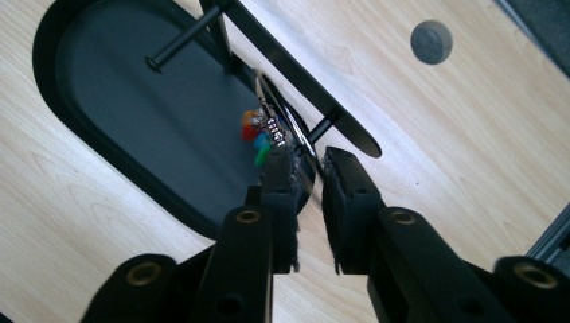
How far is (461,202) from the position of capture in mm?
334

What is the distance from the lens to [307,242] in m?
0.320

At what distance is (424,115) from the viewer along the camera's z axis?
1.074ft

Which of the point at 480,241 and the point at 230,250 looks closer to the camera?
the point at 230,250

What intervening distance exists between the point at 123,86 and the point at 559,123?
49.3cm

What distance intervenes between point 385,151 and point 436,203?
85 millimetres

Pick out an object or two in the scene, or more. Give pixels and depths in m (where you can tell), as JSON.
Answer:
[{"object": "round grey grommet", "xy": [430, 42], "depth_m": 0.327}, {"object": "peg", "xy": [324, 124]}, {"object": "bar", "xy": [296, 73], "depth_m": 0.124}]

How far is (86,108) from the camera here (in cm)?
29.7

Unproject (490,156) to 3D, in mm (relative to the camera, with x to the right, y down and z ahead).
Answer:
(237, -5, 335)

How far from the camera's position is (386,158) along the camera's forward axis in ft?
1.067

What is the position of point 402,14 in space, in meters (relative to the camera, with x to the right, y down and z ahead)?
(0.131, -0.163, 0.322)

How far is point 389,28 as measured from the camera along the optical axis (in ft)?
1.054

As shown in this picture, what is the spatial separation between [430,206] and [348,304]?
144 millimetres

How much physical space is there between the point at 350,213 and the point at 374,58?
28.7cm

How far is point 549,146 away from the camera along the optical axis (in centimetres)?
34.1

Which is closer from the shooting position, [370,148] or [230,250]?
[230,250]

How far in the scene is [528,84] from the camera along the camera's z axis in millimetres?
337

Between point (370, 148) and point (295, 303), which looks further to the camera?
point (295, 303)
